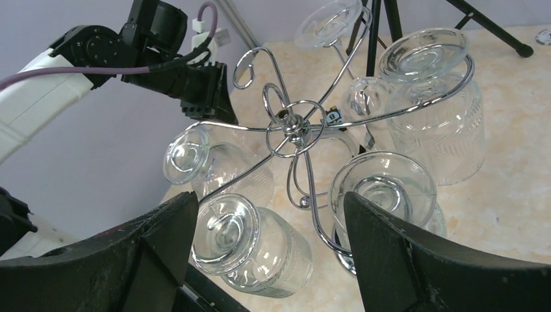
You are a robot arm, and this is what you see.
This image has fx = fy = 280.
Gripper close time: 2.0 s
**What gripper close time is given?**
The gripper close time is 2.0 s.

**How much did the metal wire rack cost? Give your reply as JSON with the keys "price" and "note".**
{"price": null, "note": "The cost of the rack can't be told from the photo."}

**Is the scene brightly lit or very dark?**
Brightly lit

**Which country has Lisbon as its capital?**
Portugal

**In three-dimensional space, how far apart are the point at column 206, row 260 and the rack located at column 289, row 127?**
Roughly 0.118 metres

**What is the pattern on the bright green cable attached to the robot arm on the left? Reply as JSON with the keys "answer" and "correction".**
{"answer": null, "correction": "The cable on the robot arm at the left is purple, not bright green, and it looks plain."}

